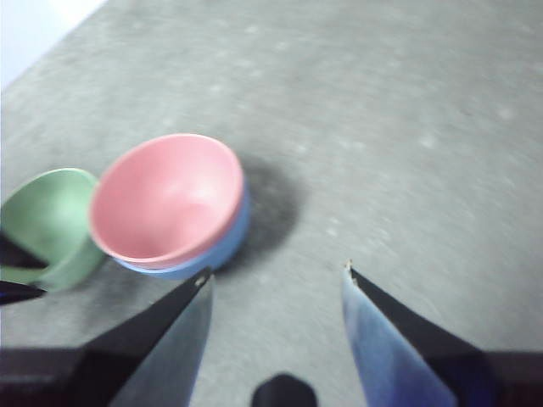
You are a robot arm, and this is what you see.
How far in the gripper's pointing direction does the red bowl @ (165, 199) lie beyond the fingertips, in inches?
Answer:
Roughly 11.4 in.
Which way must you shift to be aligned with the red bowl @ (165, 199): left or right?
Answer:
Left, that's it.
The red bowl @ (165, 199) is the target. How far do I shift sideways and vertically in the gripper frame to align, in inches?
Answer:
Move the gripper 5.0 in to the left and 3.2 in down.
